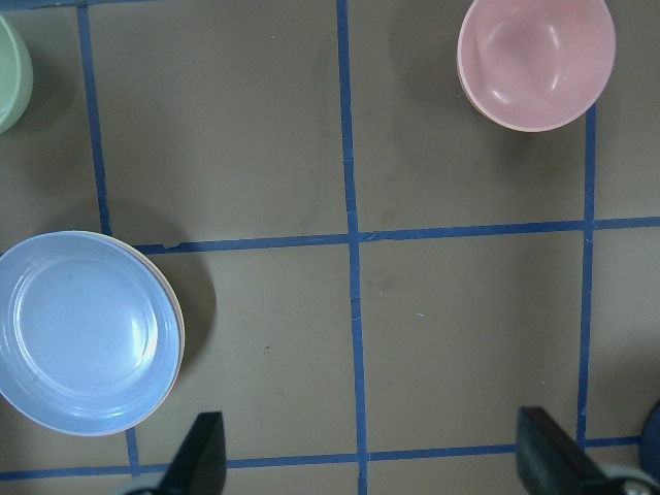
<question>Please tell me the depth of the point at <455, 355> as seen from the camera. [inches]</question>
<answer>19.7 inches</answer>
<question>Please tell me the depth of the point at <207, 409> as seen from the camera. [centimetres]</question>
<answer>51.1 centimetres</answer>
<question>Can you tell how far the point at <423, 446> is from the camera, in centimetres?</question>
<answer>51.8 centimetres</answer>
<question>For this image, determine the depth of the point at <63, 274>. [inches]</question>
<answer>18.8 inches</answer>
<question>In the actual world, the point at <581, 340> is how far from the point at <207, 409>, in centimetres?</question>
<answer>40.4 centimetres</answer>
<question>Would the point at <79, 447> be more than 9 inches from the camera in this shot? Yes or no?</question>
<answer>Yes</answer>
